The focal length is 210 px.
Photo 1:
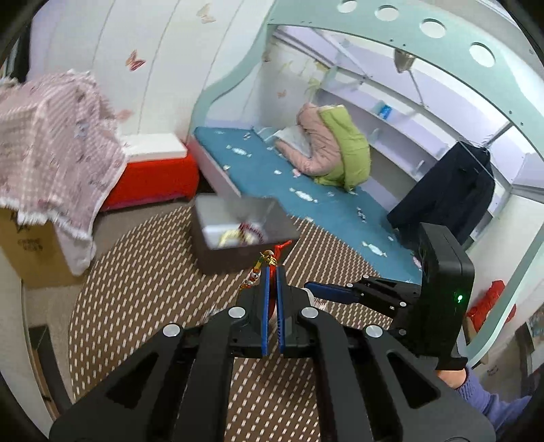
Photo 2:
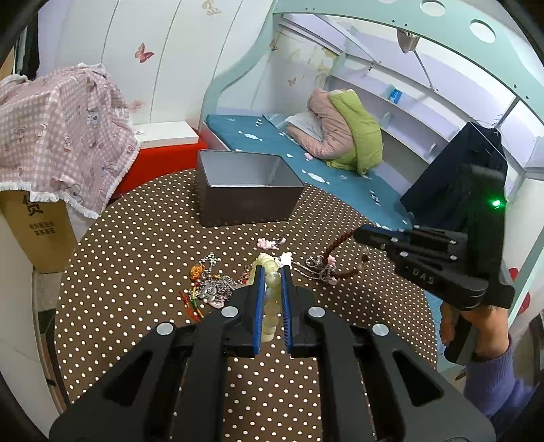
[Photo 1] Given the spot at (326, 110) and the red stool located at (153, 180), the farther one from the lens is the spot at (326, 110).
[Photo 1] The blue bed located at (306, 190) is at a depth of 1254 mm.
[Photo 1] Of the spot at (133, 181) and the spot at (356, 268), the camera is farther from the spot at (133, 181).
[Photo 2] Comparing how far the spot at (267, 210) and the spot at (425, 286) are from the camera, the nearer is the spot at (425, 286).
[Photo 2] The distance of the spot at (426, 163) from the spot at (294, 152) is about 1050 mm.
